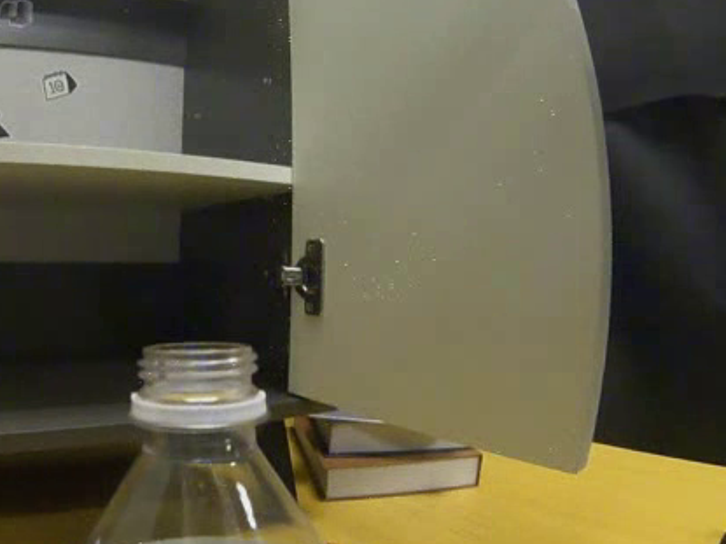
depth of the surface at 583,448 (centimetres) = 24.6
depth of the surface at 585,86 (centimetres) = 24.7
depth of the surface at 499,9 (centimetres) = 28.0
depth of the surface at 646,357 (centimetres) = 106.7
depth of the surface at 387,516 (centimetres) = 44.2
